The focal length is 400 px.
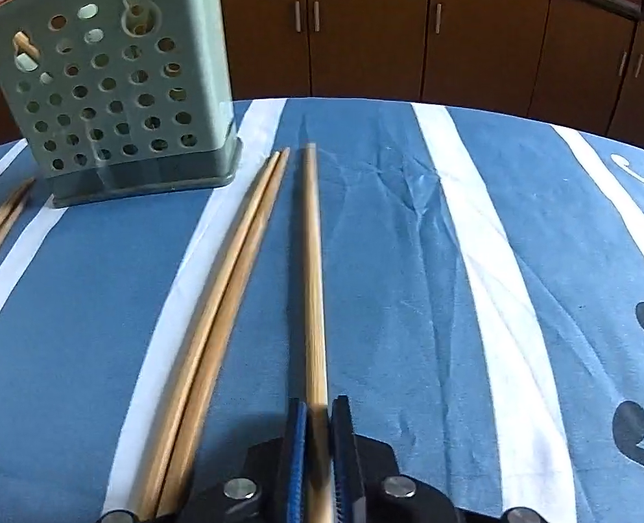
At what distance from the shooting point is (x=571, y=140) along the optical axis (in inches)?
11.15

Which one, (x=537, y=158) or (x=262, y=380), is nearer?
(x=262, y=380)

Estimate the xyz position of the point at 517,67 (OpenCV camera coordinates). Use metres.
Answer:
(0.656, -0.682, 1.140)

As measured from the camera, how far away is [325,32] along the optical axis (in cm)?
112.6

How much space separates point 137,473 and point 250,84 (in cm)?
135.3

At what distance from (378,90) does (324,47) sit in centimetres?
23.3

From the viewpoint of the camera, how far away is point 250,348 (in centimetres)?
14.4

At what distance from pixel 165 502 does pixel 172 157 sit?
0.574ft

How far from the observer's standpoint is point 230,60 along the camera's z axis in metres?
1.198

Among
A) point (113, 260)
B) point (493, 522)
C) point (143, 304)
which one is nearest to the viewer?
point (493, 522)

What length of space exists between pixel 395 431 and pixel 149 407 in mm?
86

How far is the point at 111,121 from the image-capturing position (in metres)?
0.187

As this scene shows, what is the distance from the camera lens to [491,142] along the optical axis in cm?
26.4

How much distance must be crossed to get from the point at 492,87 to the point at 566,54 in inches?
12.42

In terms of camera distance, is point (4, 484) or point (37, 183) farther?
point (37, 183)

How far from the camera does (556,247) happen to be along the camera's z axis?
18.5cm

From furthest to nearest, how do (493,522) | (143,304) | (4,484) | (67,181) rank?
(67,181)
(143,304)
(4,484)
(493,522)

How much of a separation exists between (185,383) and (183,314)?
36 mm

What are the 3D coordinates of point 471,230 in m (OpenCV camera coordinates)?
(0.074, -0.017, 0.192)

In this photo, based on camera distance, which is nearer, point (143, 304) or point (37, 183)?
point (143, 304)

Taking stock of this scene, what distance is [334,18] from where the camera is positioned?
1.093m

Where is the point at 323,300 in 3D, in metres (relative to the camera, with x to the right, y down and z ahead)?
(0.001, 0.015, 0.160)

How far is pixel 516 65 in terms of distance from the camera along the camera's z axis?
1.135 meters
